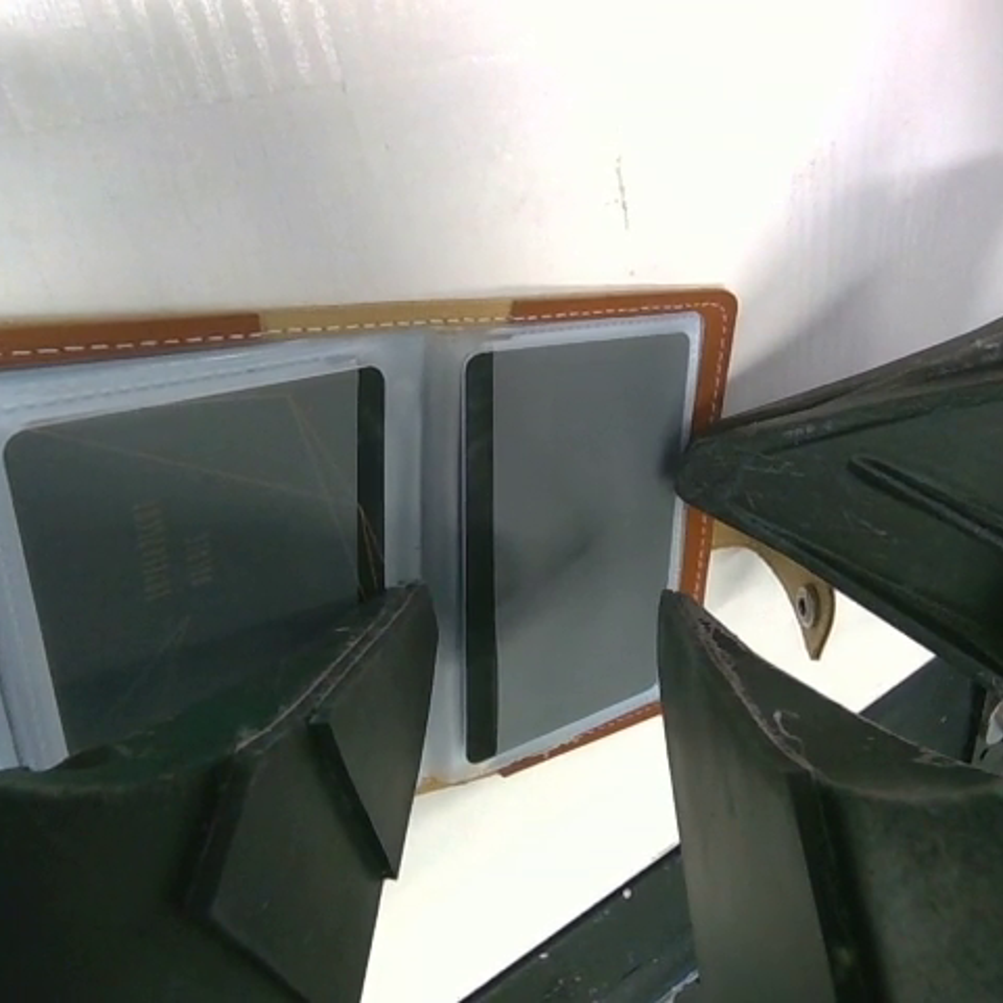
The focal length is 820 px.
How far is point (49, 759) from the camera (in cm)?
12.4
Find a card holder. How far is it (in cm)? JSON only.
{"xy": [134, 527], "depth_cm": 11.9}
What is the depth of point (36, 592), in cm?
11.4
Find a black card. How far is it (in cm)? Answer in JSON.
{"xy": [195, 531], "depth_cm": 12.4}
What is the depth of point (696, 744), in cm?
9.7
